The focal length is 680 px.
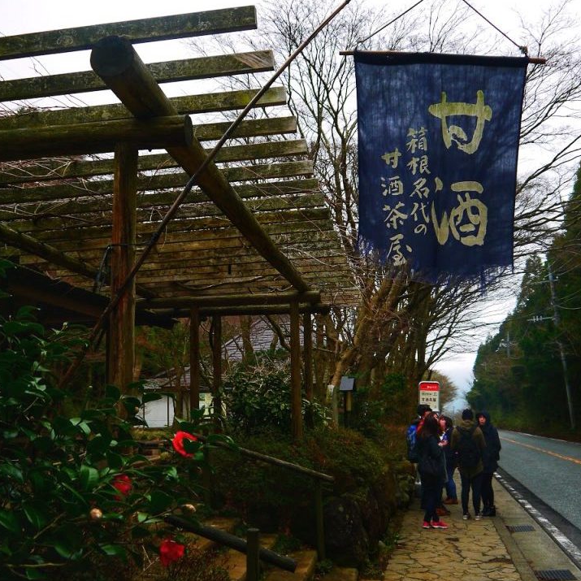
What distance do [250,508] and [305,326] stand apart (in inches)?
131

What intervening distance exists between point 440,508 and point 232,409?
4.41 m

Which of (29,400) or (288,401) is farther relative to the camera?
(288,401)

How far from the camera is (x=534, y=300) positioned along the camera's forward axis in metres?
46.8

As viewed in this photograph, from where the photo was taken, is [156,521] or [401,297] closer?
[156,521]

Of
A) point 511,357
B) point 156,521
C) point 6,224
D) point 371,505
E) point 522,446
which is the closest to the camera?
point 156,521

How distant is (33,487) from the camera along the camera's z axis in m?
2.57

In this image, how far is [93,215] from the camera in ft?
21.7

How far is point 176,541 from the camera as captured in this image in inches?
124

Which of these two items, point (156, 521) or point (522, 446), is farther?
point (522, 446)

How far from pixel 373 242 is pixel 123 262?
8.80ft

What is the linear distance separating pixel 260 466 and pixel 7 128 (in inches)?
190

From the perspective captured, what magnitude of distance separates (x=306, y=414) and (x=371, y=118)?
5.88 m

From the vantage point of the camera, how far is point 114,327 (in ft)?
12.8

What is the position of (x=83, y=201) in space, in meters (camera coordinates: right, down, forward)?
(-1.89, -0.81, 6.25)

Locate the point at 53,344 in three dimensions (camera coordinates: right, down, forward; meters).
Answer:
(-1.05, 0.24, 3.01)

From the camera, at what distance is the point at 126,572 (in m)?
3.32

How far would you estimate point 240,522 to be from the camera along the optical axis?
23.8 feet

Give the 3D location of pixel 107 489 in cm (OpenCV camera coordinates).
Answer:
(-72, 78, 267)

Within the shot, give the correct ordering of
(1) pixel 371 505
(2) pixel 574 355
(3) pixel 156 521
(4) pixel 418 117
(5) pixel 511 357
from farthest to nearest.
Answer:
(5) pixel 511 357 → (2) pixel 574 355 → (1) pixel 371 505 → (4) pixel 418 117 → (3) pixel 156 521

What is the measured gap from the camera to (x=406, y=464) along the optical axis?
14.6 metres

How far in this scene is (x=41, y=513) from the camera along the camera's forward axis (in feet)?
8.04

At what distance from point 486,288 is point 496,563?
4.05 metres
